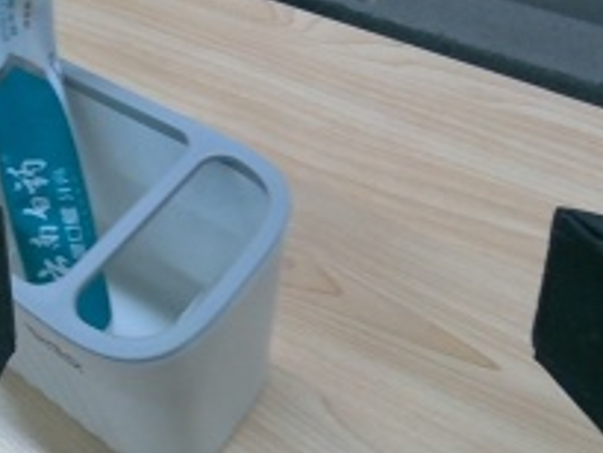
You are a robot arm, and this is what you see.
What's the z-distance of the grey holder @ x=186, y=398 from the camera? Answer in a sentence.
The camera sees the grey holder @ x=186, y=398 at a depth of 7 inches.
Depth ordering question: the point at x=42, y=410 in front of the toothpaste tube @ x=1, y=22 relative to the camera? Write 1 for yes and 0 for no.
0
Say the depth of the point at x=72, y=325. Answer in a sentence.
The camera sees the point at x=72, y=325 at a depth of 6 inches.
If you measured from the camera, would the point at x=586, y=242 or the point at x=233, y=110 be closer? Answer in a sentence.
Comparing the point at x=586, y=242 with the point at x=233, y=110, the nearer to the camera is the point at x=586, y=242.
